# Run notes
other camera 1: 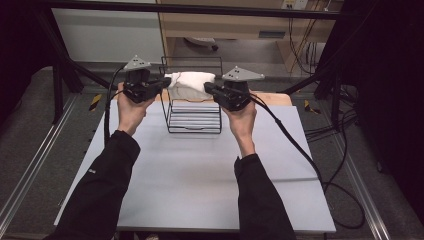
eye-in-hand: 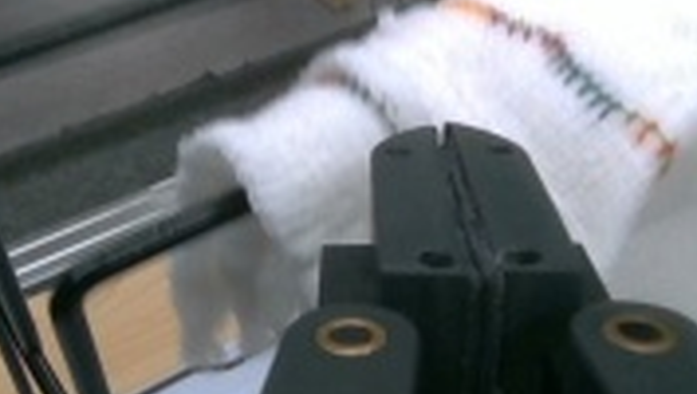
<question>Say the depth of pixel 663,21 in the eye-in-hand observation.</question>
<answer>13.1 centimetres</answer>
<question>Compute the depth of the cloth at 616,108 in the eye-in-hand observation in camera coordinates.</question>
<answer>11.3 centimetres</answer>
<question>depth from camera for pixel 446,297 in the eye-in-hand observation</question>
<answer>7.8 centimetres</answer>
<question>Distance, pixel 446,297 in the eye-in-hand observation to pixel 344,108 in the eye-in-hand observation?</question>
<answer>3.7 centimetres</answer>
